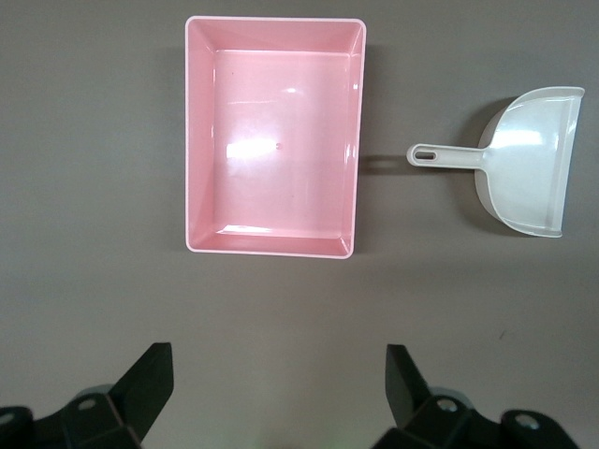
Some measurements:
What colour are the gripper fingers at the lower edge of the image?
The gripper fingers are black.
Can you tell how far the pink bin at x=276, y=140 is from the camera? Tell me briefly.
59.6 cm.
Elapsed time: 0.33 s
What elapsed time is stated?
0.33 s
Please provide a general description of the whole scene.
The photo looks down on a rectangular pink container and a white dustpan with a short handle, both of which appear empty. The dustpan lies to the right of the container. Two black gripper fingers extend into view at the bottom corners.
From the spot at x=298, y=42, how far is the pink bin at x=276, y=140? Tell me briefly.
Somewhere around 15.0 cm.
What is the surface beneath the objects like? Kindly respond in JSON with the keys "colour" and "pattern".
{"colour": "grey", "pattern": "plain"}
